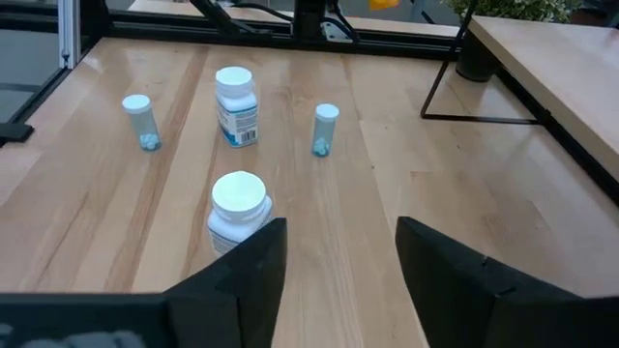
[INFO] jaw tips to the vial @ (136, 102) forward along the gripper's axis: 23.6 cm
[INFO] required vertical gripper shift to the vial @ (136, 102), wrist frame: 1.3 cm up
[INFO] the vial @ (136, 102) lateral offset from jaws: 19.4 cm to the left
